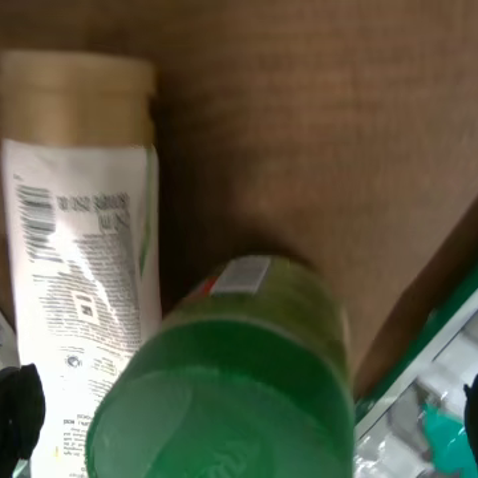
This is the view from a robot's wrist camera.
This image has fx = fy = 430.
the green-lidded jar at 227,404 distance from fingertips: 0.006 m
